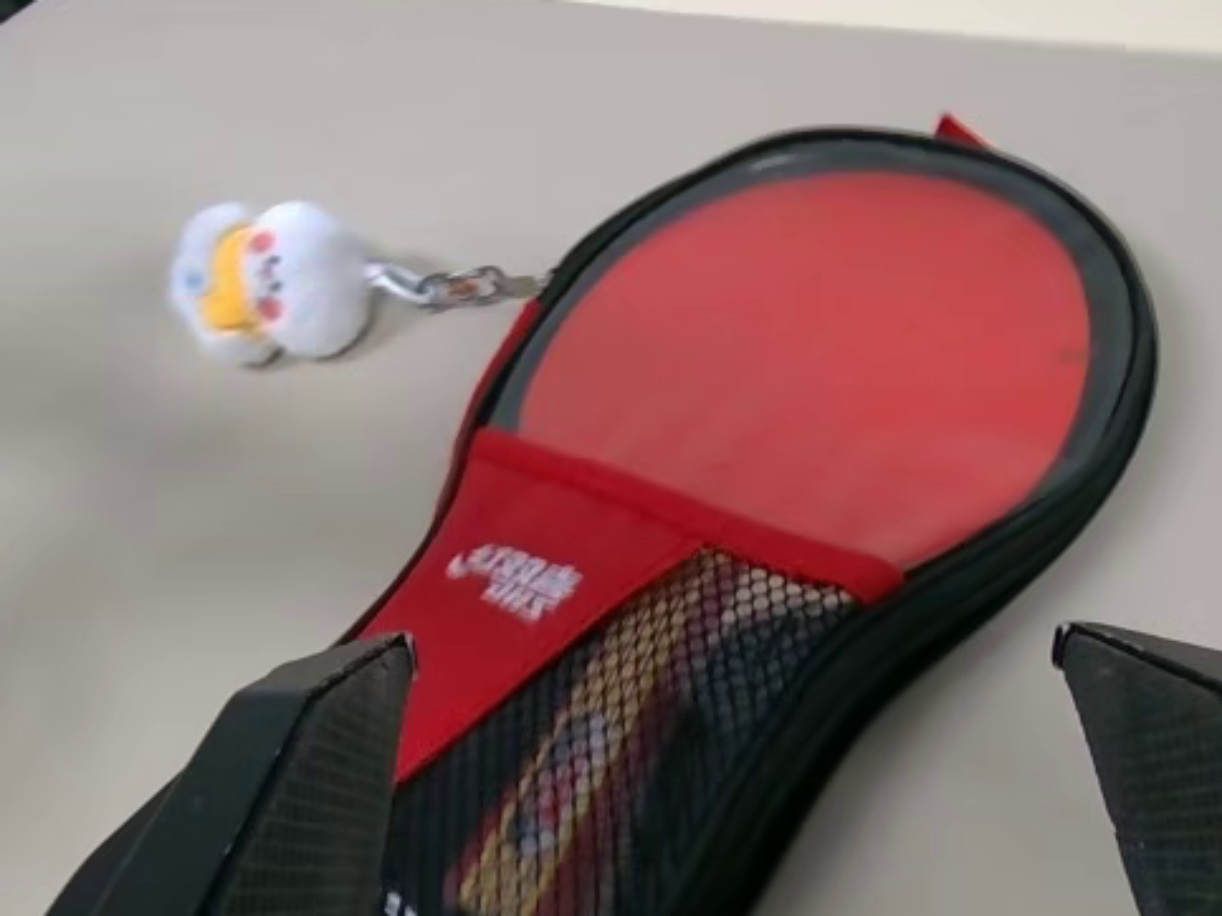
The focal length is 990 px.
A gripper closing on the small white plush charm needs an opening of about 0.07 metres.
